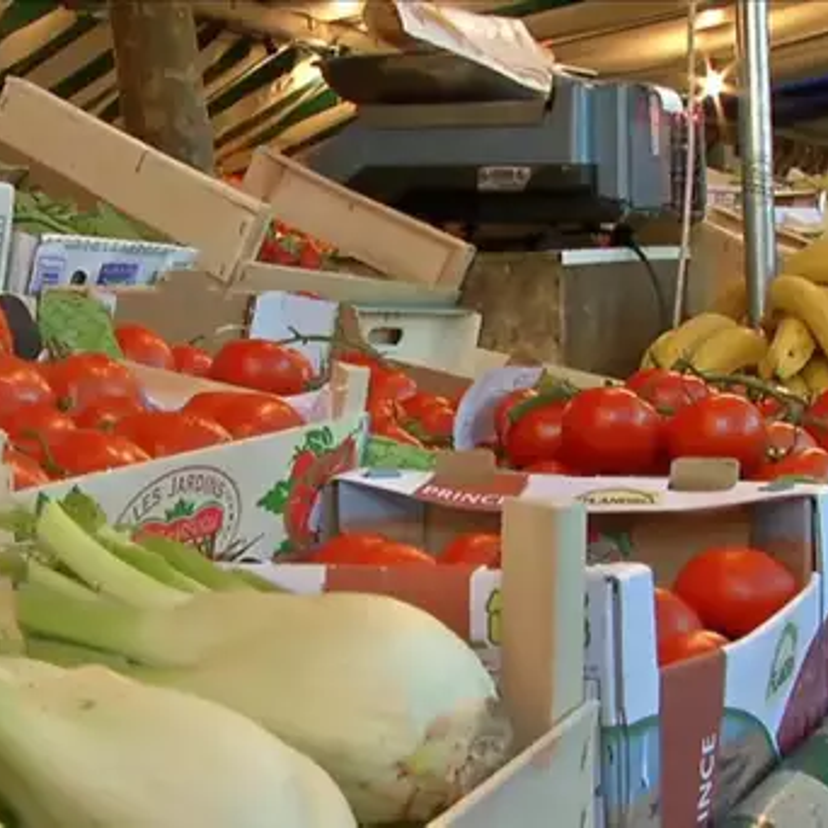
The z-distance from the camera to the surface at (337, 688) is one hundred twenty-five centimetres.
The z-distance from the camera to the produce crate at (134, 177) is two hundred sixty-seven centimetres.
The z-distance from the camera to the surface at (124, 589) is one hundred thirty centimetres.
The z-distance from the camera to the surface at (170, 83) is three hundred forty-six centimetres.
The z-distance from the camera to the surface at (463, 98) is two hundred seventy-four centimetres.
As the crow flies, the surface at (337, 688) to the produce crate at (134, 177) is one hundred forty-nine centimetres.
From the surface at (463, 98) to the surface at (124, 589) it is one hundred fifty-two centimetres.
